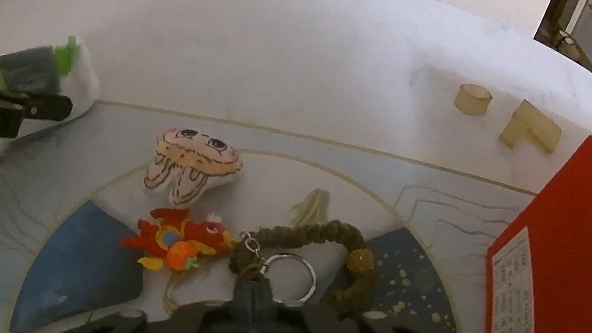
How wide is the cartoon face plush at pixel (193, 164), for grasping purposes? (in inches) 1.7 inches
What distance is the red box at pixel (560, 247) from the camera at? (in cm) 12.6 centimetres
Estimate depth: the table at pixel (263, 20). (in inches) 13.2 inches
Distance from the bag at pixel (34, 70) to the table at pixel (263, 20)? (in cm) 21.4 centimetres
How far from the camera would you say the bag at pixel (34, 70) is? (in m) 0.227 metres
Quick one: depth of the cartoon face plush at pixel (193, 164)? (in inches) 7.8 inches
